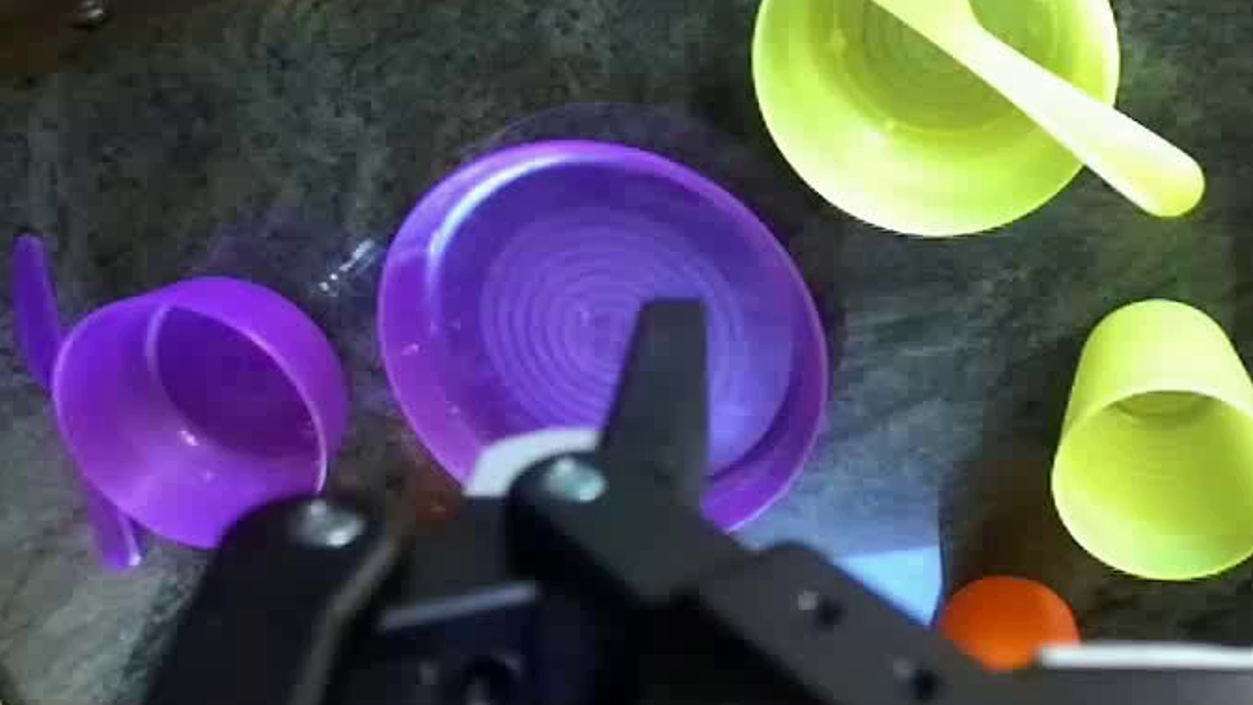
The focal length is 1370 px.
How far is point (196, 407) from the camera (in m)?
0.61
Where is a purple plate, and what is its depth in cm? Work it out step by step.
Position in the image: (567, 232)
Edge pixels: (380, 284), (826, 363)
Apparent span = sqrt((826 - 380)^2 + (363 - 284)^2) = 453 px
Real span: about 18.4 cm
Depth = focal length * real span / apparent span = 1370 * 18.4 / 453 = 55.6 cm
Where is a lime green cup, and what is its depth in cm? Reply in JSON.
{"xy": [1171, 470], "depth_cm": 50.7}
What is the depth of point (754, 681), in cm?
8.6
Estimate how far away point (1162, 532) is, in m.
0.48
